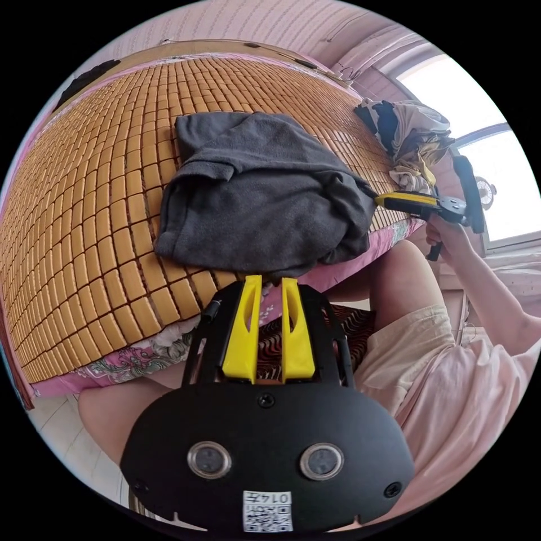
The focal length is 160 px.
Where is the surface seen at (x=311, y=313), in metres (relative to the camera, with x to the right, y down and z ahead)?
(0.023, 0.021, 0.089)

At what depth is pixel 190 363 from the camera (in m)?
0.062

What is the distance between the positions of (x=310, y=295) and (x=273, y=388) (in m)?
0.064

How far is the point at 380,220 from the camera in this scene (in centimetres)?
30.1

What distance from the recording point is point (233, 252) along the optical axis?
0.169 metres

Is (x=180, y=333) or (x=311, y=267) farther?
(x=311, y=267)

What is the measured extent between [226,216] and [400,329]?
12.33 inches

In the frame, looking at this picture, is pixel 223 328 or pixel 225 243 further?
pixel 225 243

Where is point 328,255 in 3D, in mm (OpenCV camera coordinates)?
(81, -31, 220)

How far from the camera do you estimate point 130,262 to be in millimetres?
129

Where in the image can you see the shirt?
(253, 191)

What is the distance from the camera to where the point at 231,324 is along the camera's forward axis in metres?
0.080

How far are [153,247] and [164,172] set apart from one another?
0.327ft

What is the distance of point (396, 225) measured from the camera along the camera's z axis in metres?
0.346

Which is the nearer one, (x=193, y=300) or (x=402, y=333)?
(x=193, y=300)

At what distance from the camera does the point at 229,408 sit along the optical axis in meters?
0.042

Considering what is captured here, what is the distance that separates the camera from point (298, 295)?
10.1 centimetres

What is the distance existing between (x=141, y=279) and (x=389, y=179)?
65.8 cm
